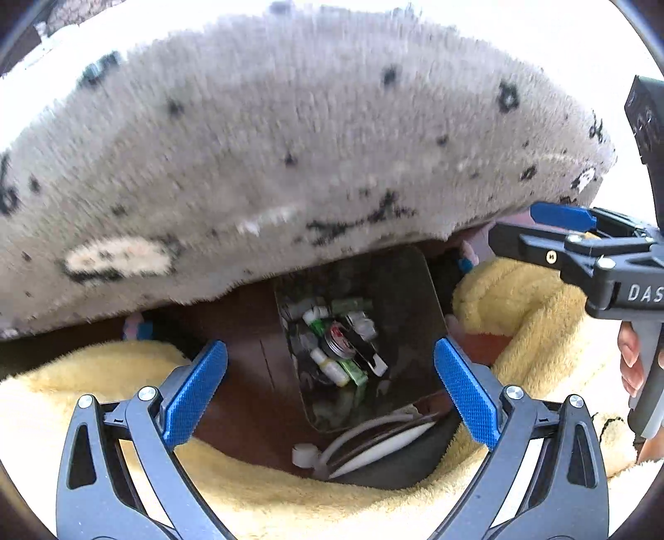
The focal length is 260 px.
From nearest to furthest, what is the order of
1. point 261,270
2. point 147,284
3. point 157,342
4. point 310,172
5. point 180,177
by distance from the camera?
point 180,177, point 310,172, point 147,284, point 261,270, point 157,342

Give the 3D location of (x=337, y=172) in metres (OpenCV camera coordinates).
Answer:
(0.003, -0.055, 0.141)

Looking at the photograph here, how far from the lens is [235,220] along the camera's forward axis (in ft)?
0.486

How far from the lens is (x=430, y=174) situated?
167mm

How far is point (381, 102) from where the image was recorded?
0.352 ft

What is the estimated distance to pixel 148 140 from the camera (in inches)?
3.24

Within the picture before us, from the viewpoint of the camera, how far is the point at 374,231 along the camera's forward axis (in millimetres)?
229

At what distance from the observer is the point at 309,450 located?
0.387m

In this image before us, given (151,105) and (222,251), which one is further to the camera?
(222,251)

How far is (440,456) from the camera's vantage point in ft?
0.784

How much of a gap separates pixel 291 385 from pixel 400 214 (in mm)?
408

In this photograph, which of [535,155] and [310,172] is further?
[535,155]

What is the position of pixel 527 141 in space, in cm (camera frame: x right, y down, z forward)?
(17.0, -11.0, 15.5)

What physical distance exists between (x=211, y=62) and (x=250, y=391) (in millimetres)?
527

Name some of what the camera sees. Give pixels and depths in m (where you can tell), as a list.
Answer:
- grey fluffy blanket (291, 137): 0.111 m
- collected trash (340, 337): 0.461 m
- dark bin (399, 291)

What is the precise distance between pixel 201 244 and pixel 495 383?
0.178 meters

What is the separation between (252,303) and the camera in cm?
51.7
